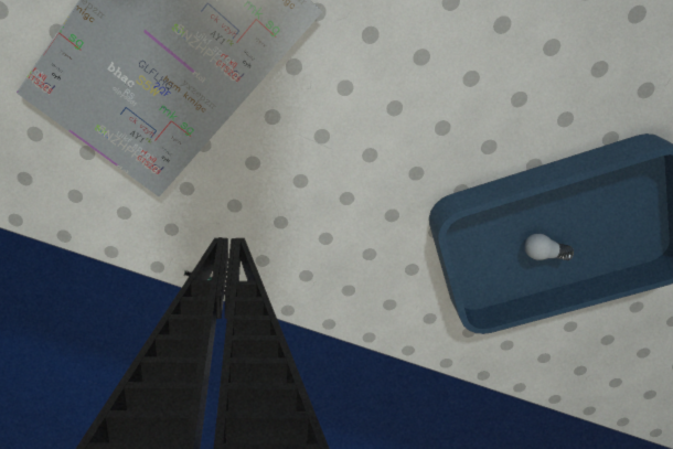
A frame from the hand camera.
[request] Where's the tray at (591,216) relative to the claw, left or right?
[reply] right
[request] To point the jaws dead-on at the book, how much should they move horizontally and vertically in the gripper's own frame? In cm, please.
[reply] left 5.2cm; up 2.6cm
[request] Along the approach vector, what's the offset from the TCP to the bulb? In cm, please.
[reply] about 18.8cm
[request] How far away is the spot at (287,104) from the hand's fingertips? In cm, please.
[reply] about 21.4cm
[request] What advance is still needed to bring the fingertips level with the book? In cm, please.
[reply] about 20.4cm
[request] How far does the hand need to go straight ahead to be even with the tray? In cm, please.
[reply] about 20.6cm
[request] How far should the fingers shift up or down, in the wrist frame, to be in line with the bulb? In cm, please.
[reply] down 11.9cm
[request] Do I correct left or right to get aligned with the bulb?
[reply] right
